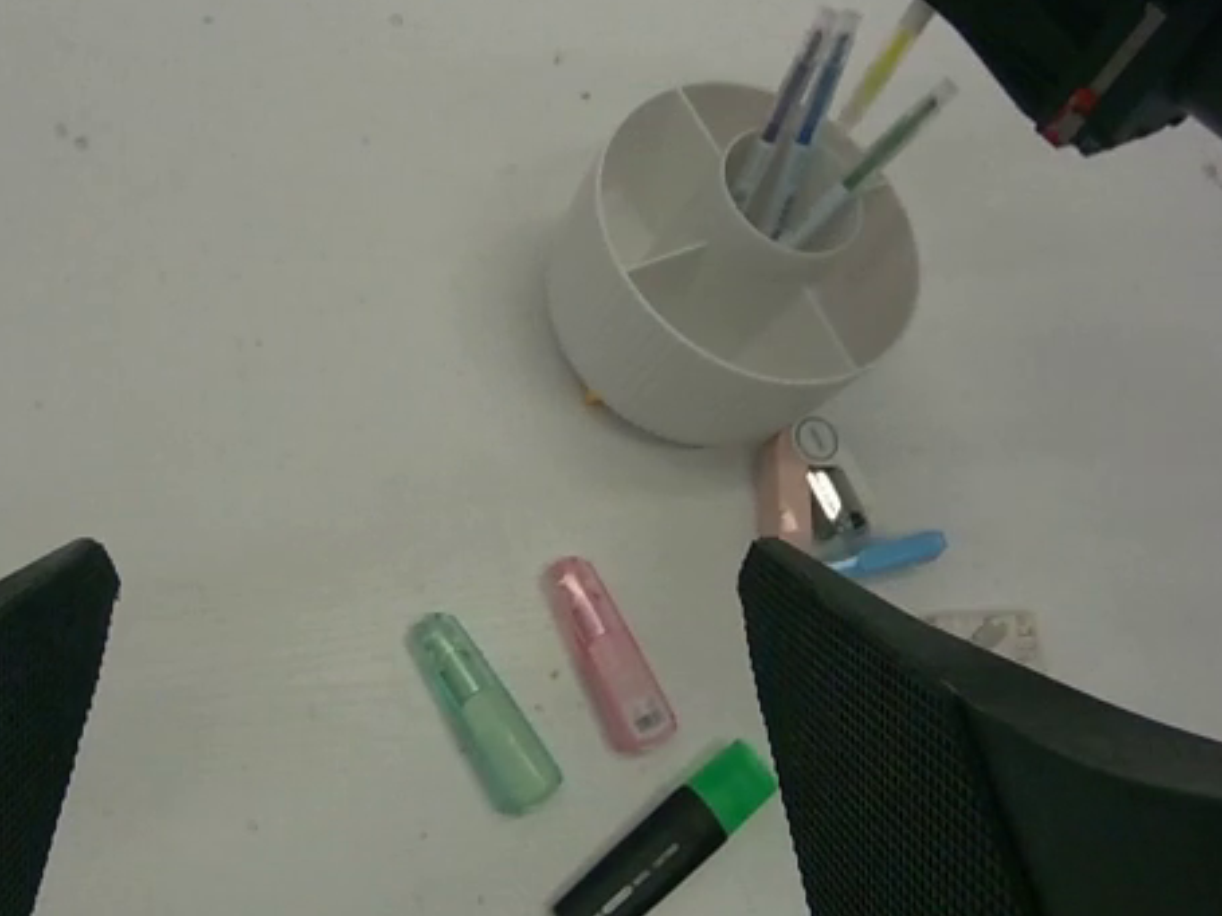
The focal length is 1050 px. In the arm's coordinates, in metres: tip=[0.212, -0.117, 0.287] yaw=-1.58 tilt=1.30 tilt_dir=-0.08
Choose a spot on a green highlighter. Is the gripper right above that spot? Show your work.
Green highlighter: pixel (667, 844)
Where the gripper would land: (275, 822)
Gap right in the picture ≈ 0.151 m
Gap up in the picture ≈ -0.007 m
Picture right, in the arm's axes = (cos(yaw), sin(yaw)) = (cos(-1.58), sin(-1.58)) = (-0.009, -1.000)
Picture up, in the arm's axes = (-sin(yaw), cos(yaw)) = (1.000, -0.009)
Move = gap right * picture right + gap up * picture up = 0.151 * (-0.009, -1.000) + (-0.007) * (1.000, -0.009) = (-0.008, -0.151) m
New position = tip + move = (0.212, -0.117) + (-0.008, -0.151) = (0.204, -0.268) m
Distance to move = sqrt((-0.008)^2 + (-0.151)^2) = 0.151 m
Lined up (within 0.02 m)? 0.151 >= 0.02, so no
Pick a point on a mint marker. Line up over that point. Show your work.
Mint marker: pixel (487, 710)
Where the gripper would land: (275, 822)
Gap right in the picture ≈ 0.080 m
Gap up in the picture ≈ 0.043 m
Picture right, in the arm's axes = (cos(yaw), sin(yaw)) = (cos(-1.58), sin(-1.58)) = (-0.009, -1.000)
Picture up, in the arm's axes = (-sin(yaw), cos(yaw)) = (1.000, -0.009)
Move = gap right * picture right + gap up * picture up = 0.080 * (-0.009, -1.000) + 0.043 * (1.000, -0.009) = (0.042, -0.080) m
New position = tip + move = (0.212, -0.117) + (0.042, -0.080) = (0.254, -0.197) m
Distance to move = sqrt(0.042^2 + (-0.080)^2) = 0.090 m
Already lined up (within 0.02 m)? 0.090 >= 0.02, so no
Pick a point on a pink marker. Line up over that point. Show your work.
Pink marker: pixel (608, 651)
Where the gripper would land: (275, 822)
Gap right in the picture ≈ 0.131 m
Gap up in the picture ≈ 0.069 m
Picture right, in the arm's axes = (cos(yaw), sin(yaw)) = (cos(-1.58), sin(-1.58)) = (-0.009, -1.000)
Picture up, in the arm's axes = (-sin(yaw), cos(yaw)) = (1.000, -0.009)
Move = gap right * picture right + gap up * picture up = 0.131 * (-0.009, -1.000) + 0.069 * (1.000, -0.009) = (0.068, -0.132) m
New position = tip + move = (0.212, -0.117) + (0.068, -0.132) = (0.280, -0.249) m
Distance to move = sqrt(0.068^2 + (-0.132)^2) = 0.148 m
Already lined up (within 0.02 m)? 0.148 >= 0.02, so no
